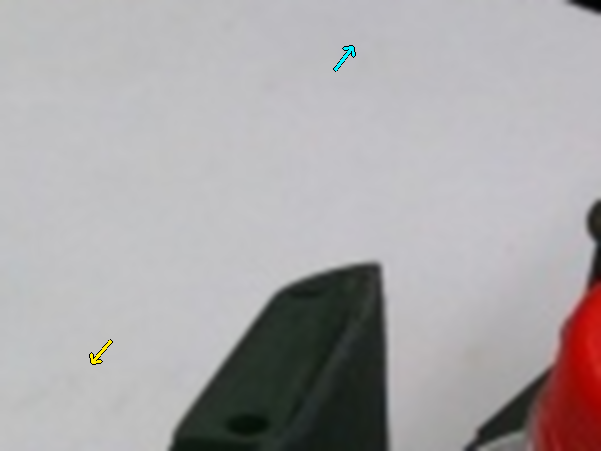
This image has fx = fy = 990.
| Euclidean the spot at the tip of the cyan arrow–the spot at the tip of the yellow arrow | 21.0 cm |
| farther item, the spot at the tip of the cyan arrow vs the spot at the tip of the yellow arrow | the spot at the tip of the cyan arrow |
